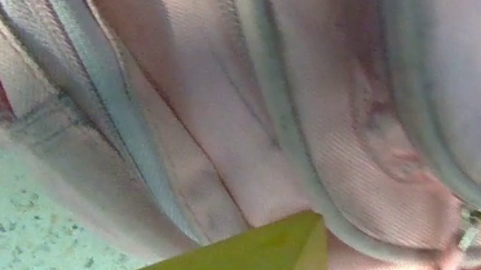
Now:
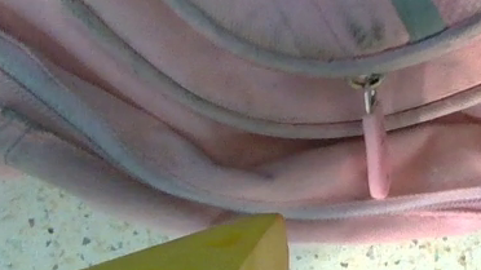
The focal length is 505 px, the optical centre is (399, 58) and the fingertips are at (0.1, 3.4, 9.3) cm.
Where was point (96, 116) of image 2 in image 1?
[148, 136]
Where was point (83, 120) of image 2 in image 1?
[131, 131]
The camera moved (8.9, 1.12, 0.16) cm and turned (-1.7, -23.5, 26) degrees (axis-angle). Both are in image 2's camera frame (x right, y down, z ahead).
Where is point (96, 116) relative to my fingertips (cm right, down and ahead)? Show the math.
Same point in image 1: (148, 136)
Lens distortion: small
With the camera's turn undone = (148, 136) rotated by (1.7, 23.5, -26) degrees = (417, 163)
Disparity in x = 417 − 96 = 321 px
Pixels from centre = 417 − 399 = 18 px
Depth = (focal length × move right − pixels from centre × move ahead) ÷ disparity = (505 × 8.9 − 18 × 0.16) ÷ 321 = (4494.5 − 2.88) ÷ 321 = 4491.62 ÷ 321 = 14.0 cm
Right of the camera = (x − centre x) × depth ÷ focal length = (96 − 399) × 14.0 ÷ 505 = -8.4 cm
Down from the camera = (y − centre y) × depth ÷ focal length = (116 − 58) × 14.0 ÷ 505 = 1.6 cm
From the fingertips = (right, down, depth) − fingertips = (-8.4, 1.6, 14.0) − (0.1, 3.4, 9.3) = (-8.5, -1.8, 4.7) cm
Between the fingers? no
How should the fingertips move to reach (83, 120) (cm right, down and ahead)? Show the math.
Same point in image 1: (131, 131)
Lens distortion: small
With the camera's turn undone = (131, 131) rotated by (1.7, 23.5, -26) degrees = (402, 164)
Disparity in x = 402 − 83 = 319 px
Pixels from centre = 402 − 399 = 3 px
Depth = (focal length × move right − pixels from centre × move ahead) ÷ disparity = (505 × 8.9 − 3 × 0.16) ÷ 319 = (4494.5 − 0.48) ÷ 319 = 4494.02 ÷ 319 = 14.1 cm
Right of the camera = (x − centre x) × depth ÷ focal length = (83 − 399) × 14.1 ÷ 505 = -8.8 cm
Down from the camera = (y − centre y) × depth ÷ focal length = (120 − 58) × 14.1 ÷ 505 = 1.7 cm
From the fingertips = (right, down, depth) − fingertips = (-8.8, 1.7, 14.1) − (0.1, 3.4, 9.3) = (-8.9, -1.7, 4.8) cm
Between the fingers? no
